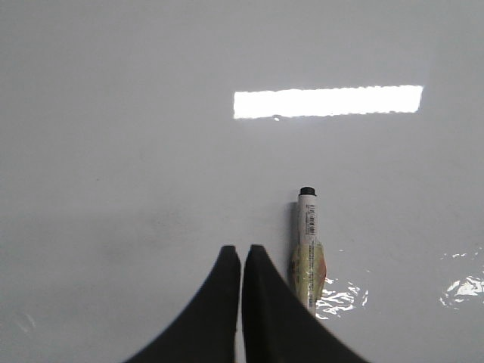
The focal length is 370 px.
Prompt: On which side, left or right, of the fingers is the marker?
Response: Right.

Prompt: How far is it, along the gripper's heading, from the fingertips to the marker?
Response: 160 millimetres.

